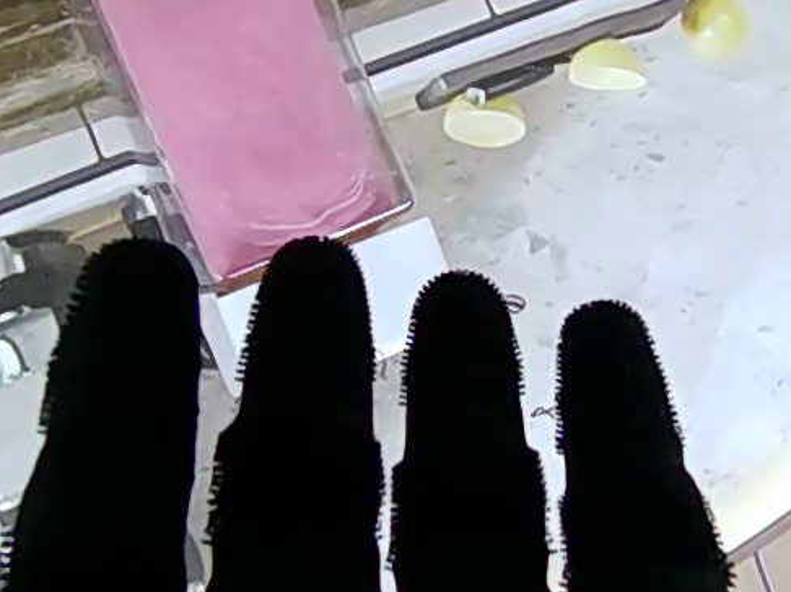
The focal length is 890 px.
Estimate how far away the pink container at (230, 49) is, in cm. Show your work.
Actual size ≈ 5.6 cm
Opposite edges: (123, 91), (335, 5)
Size in pixels = √((335 − 123)² + (91 − 5)²) = 229 px
Distance from the camera = focal length × actual size / size in pixels = 890 × 5.6 / 229 = 21.8 cm
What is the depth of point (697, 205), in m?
0.523
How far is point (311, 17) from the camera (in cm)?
22.3
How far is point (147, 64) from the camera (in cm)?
21.1
